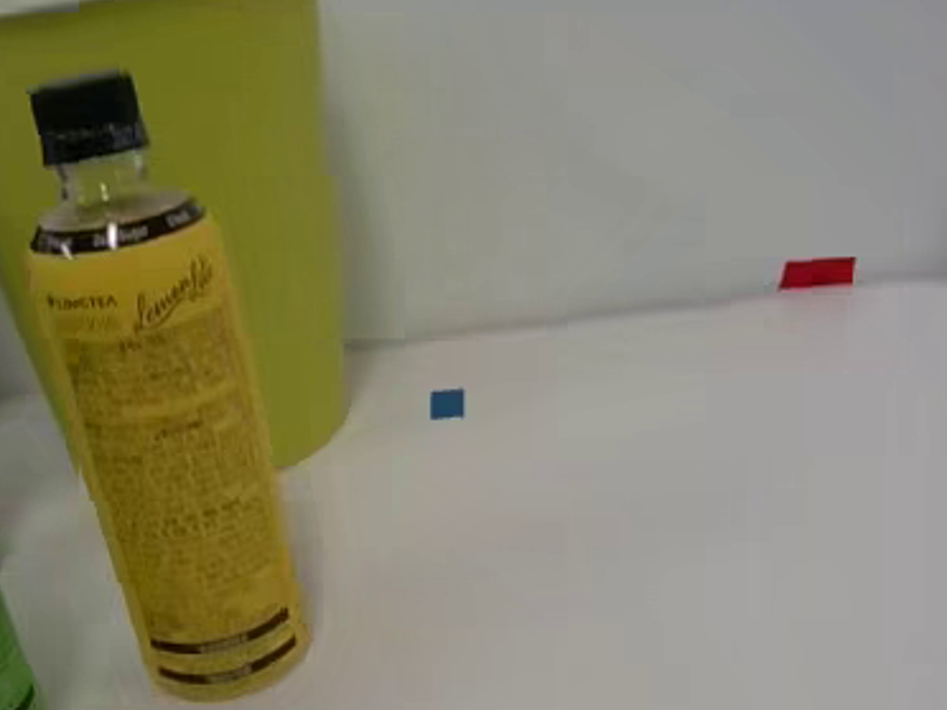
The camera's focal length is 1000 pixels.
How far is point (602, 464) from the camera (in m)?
0.473
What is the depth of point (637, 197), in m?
0.612
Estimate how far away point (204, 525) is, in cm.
32.4
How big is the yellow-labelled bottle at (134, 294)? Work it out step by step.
True span: about 20.6 cm
Edges: (77, 79), (241, 694)
Span in pixels = sqrt((241 - 77)^2 + (694 - 79)^2) = 636 px
